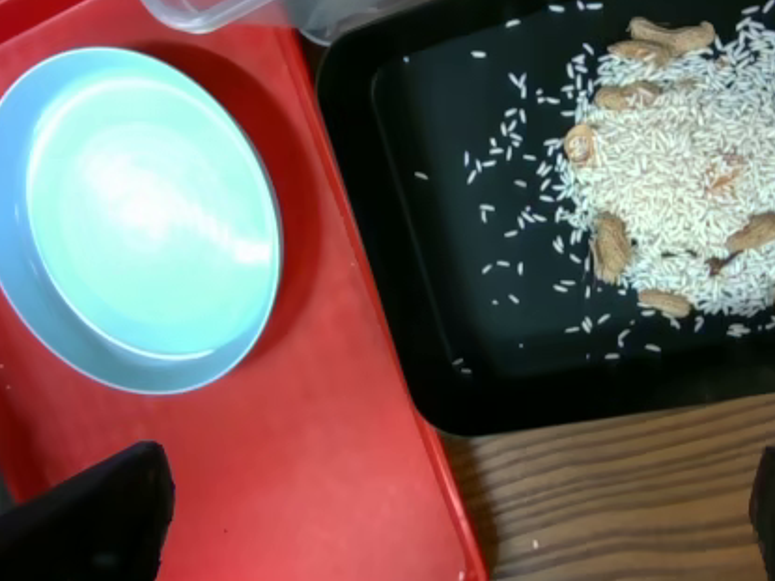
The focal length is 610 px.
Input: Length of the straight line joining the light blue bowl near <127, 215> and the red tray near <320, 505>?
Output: 0.198 m.
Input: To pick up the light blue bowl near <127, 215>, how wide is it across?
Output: 0.182 m.
